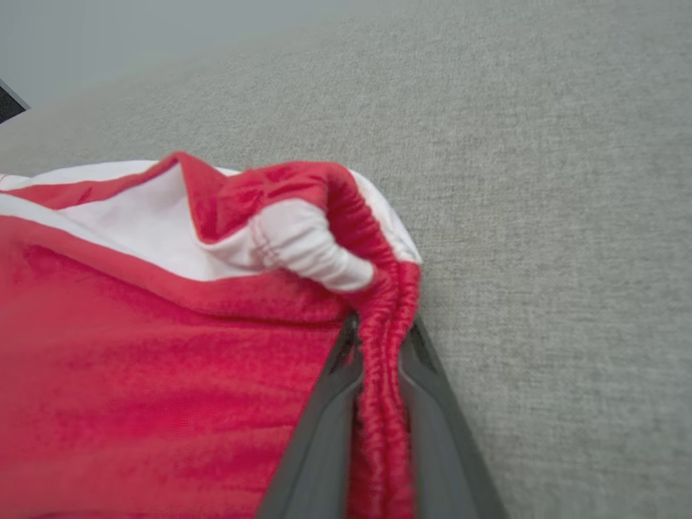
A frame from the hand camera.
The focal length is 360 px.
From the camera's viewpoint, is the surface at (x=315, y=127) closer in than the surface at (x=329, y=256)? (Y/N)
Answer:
N.
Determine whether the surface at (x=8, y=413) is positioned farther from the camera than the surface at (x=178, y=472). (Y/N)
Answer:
Y.
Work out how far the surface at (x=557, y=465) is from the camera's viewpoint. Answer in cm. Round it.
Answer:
7 cm.
